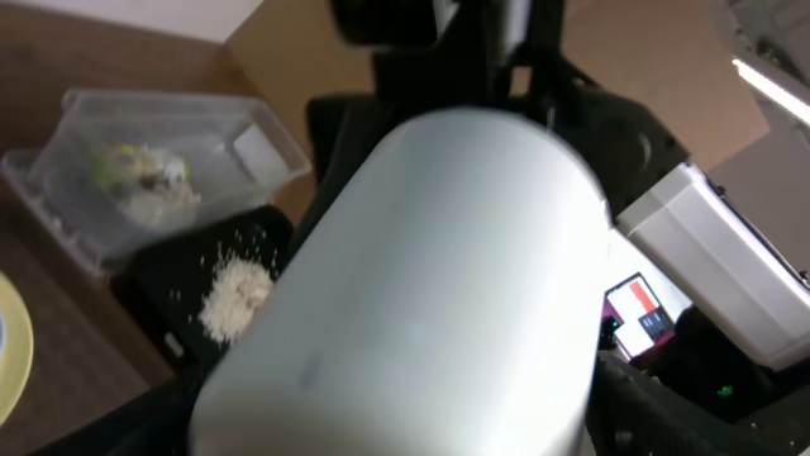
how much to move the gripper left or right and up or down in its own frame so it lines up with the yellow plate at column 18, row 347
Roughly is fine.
left: 28 centimeters; down: 13 centimeters
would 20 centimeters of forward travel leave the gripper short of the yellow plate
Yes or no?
no
